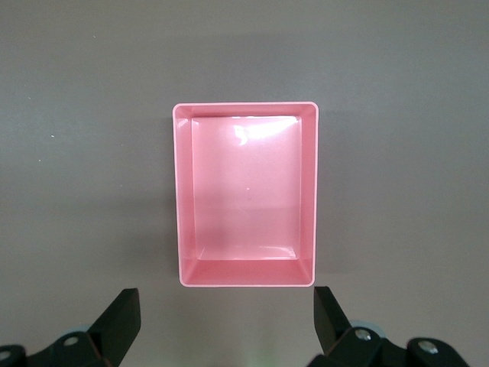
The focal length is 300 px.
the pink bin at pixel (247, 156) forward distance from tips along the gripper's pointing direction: 44 cm
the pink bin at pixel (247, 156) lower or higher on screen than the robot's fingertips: higher
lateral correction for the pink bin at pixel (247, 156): right
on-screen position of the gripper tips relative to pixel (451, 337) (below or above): above
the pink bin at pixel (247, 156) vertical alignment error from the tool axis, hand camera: up 7 cm
